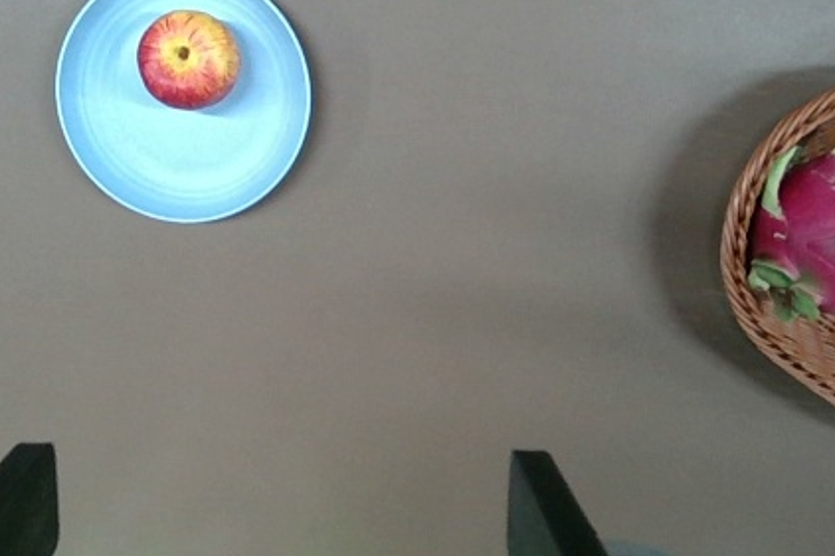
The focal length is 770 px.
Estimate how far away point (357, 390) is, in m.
0.650
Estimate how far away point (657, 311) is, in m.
0.624
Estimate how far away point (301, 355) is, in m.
0.646
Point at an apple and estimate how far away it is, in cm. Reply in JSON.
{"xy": [188, 58], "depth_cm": 54.2}
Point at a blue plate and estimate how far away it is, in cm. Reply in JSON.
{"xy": [188, 157], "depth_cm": 60.9}
